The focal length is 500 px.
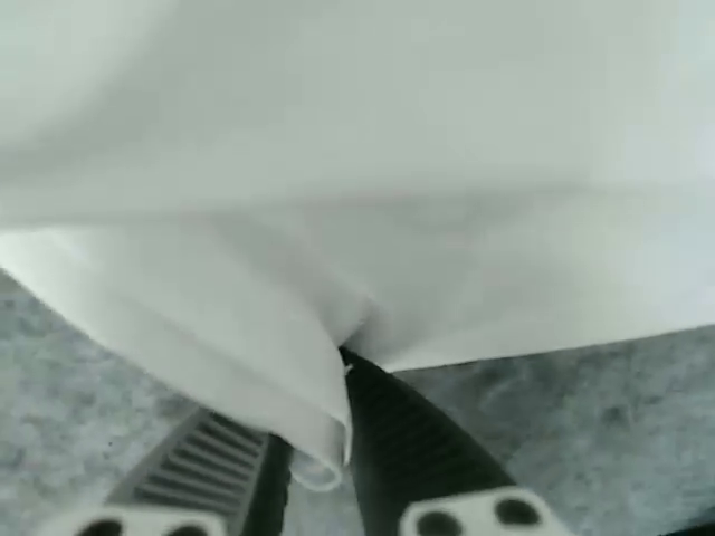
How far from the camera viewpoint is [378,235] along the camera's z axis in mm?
134

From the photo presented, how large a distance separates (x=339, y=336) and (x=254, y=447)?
0.04 meters

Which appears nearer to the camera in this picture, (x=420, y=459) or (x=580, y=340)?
(x=420, y=459)

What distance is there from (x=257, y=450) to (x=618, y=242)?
0.11 meters

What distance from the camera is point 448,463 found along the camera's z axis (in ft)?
0.38

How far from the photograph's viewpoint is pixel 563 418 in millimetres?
148

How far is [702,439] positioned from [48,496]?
8.09 inches

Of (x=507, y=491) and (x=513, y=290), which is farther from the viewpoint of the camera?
(x=513, y=290)

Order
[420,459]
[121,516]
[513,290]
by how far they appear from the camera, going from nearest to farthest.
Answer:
[121,516] < [420,459] < [513,290]

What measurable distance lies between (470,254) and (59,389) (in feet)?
0.35

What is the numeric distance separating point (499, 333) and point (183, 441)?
3.67 inches

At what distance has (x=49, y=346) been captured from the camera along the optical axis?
0.10m

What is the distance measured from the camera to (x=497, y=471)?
11.1 centimetres

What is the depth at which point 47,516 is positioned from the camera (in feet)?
0.49

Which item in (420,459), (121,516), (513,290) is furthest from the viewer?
(513,290)

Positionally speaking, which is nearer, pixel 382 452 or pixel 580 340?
pixel 382 452

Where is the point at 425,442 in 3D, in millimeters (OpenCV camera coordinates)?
(17, 42, 122)

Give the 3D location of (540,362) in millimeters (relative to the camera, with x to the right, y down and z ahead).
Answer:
(49, 25, 134)

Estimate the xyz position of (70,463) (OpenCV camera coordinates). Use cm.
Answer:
(-7.5, 5.1, 13.3)

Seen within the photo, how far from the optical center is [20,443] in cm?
12.5

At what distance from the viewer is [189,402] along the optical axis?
122 mm

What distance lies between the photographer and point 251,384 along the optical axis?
140 millimetres

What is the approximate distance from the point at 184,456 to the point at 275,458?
0.02 m
